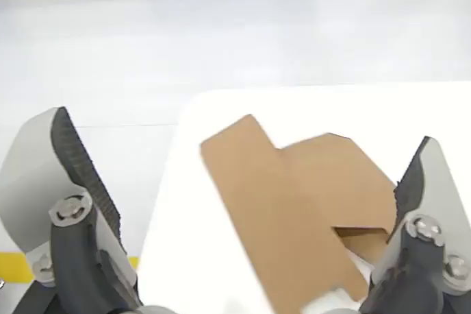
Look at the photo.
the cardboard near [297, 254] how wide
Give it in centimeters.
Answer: Around 8.6cm.
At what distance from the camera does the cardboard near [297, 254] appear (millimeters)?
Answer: Around 305mm.
